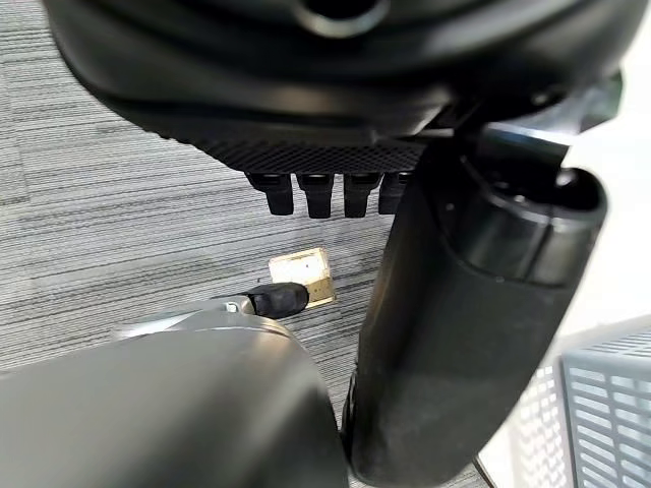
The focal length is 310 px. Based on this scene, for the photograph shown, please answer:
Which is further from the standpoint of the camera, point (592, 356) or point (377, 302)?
point (592, 356)

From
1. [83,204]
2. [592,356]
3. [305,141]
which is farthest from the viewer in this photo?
[83,204]

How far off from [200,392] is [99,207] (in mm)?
641

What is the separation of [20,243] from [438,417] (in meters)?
0.74

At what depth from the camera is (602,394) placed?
0.28 meters

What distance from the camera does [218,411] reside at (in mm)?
72

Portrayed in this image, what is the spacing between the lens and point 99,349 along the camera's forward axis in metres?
0.09

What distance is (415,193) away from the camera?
5.5 cm

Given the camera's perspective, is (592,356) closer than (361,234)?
Yes

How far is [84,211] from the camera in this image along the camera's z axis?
552 millimetres

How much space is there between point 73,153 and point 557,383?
0.82 m

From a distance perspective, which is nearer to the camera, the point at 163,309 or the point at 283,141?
the point at 283,141

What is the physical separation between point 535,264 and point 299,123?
0.04 metres

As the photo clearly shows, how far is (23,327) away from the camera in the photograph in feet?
1.69

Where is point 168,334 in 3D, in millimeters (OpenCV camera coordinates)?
(-55, 25, 98)

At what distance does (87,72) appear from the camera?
47mm

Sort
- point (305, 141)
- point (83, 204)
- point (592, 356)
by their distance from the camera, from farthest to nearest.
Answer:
1. point (83, 204)
2. point (592, 356)
3. point (305, 141)

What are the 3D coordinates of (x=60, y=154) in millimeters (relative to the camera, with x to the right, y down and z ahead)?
(-506, -185, 551)

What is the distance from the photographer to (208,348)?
0.09 meters

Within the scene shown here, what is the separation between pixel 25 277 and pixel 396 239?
2.371 feet

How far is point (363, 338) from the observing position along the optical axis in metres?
0.07

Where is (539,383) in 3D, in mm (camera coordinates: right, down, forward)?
(208, 134, 324)

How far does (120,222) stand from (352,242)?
43.9 cm
